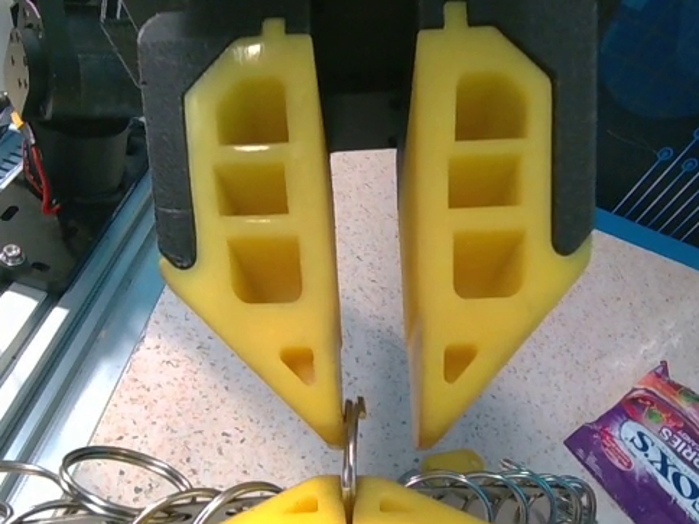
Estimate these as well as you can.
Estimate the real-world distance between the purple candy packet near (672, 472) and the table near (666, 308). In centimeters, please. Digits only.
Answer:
26.5
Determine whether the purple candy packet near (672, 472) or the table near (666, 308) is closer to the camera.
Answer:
purple candy packet
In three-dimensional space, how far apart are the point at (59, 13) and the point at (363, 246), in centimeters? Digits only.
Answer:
28.1
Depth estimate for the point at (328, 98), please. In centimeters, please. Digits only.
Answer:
12.8
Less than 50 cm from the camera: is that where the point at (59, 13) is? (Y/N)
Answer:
Y
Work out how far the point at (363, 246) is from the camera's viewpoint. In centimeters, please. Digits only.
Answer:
49.8
